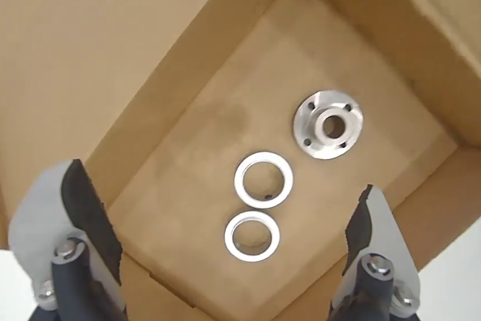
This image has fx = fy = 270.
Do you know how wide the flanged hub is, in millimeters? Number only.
57

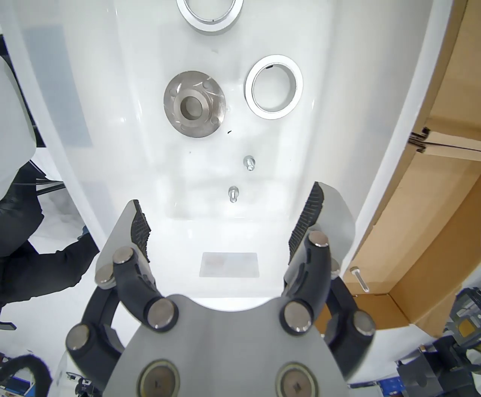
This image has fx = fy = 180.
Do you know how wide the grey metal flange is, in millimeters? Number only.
54

